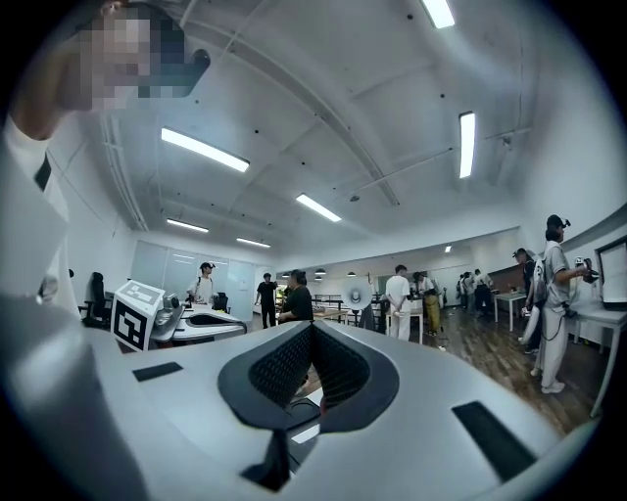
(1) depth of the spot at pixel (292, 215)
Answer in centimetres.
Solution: 487.0 cm
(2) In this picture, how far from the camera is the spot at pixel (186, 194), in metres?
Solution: 3.500 m
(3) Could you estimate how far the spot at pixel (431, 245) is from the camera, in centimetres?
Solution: 271.0 cm
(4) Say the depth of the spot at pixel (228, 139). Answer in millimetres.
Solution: 2096 mm
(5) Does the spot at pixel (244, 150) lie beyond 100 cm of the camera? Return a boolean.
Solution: True
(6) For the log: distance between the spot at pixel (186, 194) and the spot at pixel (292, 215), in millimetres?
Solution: 3432 mm
